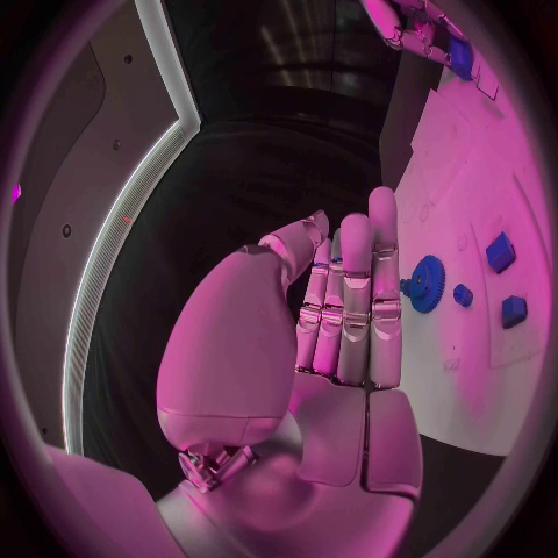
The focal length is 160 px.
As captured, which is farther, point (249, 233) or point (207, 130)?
point (207, 130)

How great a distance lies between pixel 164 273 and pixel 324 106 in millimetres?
1261

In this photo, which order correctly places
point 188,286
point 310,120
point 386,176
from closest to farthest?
point 386,176 < point 188,286 < point 310,120

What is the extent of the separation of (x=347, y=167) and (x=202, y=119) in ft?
3.97

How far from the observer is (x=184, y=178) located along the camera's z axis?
2.821ft

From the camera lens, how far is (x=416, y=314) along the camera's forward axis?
16.8 cm

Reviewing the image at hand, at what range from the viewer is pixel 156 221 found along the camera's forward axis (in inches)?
31.37

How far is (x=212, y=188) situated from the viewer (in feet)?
2.62

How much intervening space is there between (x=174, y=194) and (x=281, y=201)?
28.16 inches

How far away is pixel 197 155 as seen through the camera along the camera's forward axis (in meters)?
0.91

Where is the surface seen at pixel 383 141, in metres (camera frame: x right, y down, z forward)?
(0.331, -0.362, 0.370)

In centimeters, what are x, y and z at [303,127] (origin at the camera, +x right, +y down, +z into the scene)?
(15.3, -81.9, 85.7)

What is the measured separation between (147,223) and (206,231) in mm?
531

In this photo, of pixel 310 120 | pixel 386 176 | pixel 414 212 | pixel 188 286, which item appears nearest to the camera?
pixel 414 212

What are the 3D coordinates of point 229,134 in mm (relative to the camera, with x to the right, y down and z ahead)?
(-371, -846, 918)

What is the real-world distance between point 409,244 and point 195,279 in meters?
0.78

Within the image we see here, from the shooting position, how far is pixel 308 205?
70.7 centimetres

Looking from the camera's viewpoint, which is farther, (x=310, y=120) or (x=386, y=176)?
(x=310, y=120)

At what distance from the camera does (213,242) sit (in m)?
0.71

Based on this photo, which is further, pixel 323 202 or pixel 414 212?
pixel 323 202

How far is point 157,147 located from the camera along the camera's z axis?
2.640ft

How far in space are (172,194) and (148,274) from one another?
447 mm

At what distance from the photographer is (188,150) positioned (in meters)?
0.94
